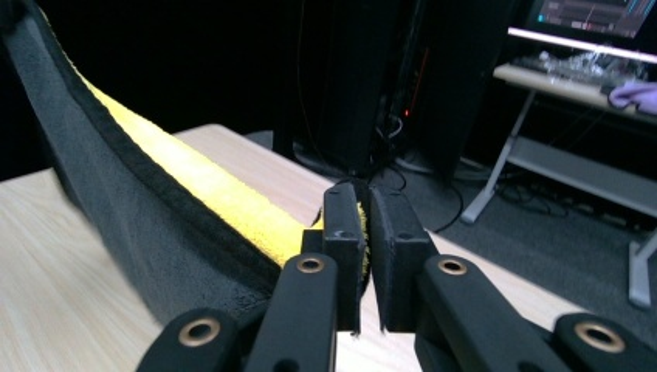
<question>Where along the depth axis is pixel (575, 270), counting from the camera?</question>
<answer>About 1.63 m.</answer>
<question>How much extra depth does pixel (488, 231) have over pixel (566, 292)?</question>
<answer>About 0.31 m.</answer>
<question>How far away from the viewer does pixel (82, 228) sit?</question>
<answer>About 0.45 m.</answer>
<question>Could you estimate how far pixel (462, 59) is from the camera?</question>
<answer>About 1.63 m.</answer>
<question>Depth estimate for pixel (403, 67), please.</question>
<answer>About 1.73 m.</answer>
